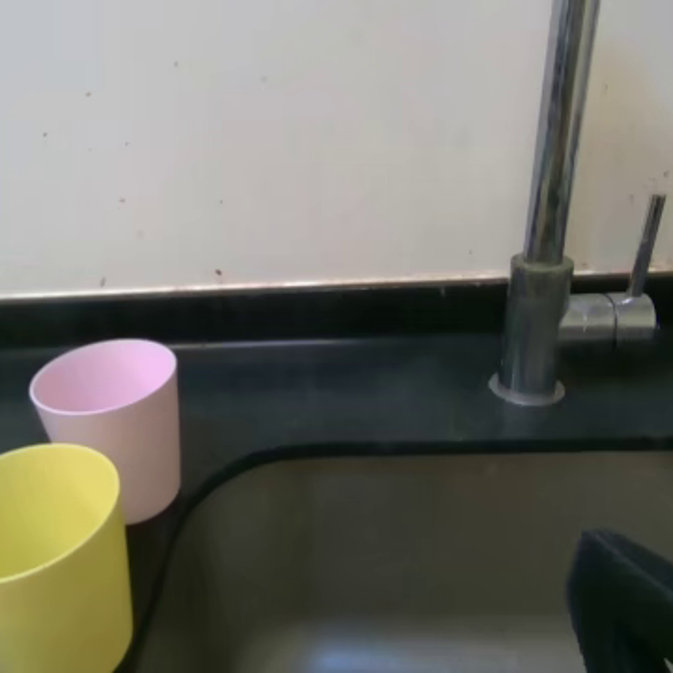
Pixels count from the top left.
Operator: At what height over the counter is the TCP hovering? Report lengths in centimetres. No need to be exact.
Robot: 16
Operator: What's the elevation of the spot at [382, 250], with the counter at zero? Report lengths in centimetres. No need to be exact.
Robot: 7
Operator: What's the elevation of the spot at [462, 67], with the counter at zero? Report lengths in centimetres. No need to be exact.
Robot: 19
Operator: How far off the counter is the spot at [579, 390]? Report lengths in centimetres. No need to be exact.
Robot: 0
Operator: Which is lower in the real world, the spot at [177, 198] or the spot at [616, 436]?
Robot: spot at [616, 436]
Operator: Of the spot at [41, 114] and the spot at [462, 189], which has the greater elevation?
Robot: spot at [41, 114]
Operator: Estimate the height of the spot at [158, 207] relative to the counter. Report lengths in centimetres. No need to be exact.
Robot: 11
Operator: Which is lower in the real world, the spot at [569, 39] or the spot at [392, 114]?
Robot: spot at [392, 114]
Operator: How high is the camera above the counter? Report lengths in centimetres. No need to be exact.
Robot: 23
